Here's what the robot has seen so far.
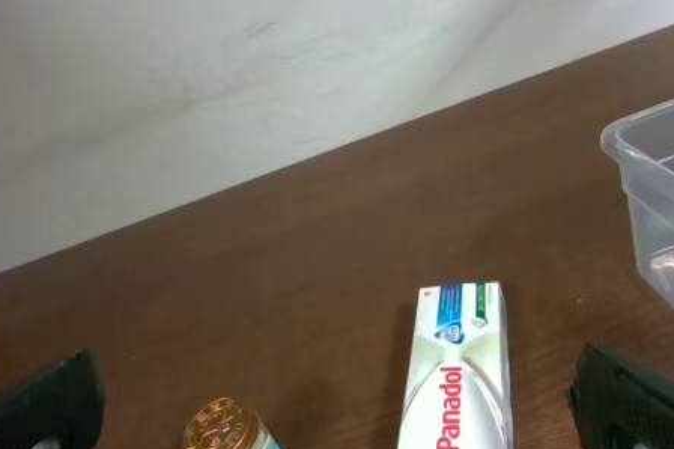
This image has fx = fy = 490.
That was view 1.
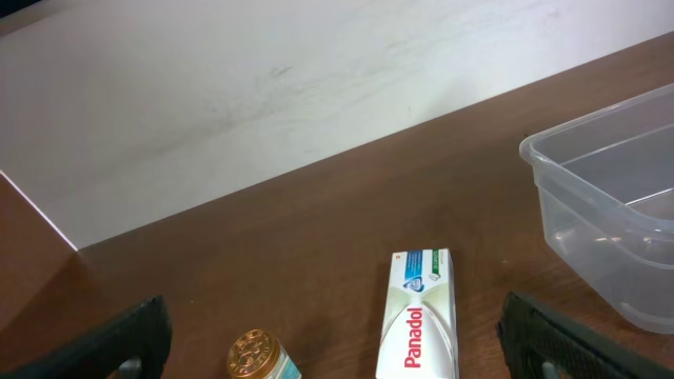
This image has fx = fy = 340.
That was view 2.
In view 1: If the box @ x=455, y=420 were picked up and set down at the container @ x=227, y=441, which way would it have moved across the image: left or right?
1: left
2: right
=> 1
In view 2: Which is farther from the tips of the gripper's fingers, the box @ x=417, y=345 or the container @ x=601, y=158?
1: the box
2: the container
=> 2
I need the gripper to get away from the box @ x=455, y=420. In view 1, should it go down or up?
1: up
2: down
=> 1
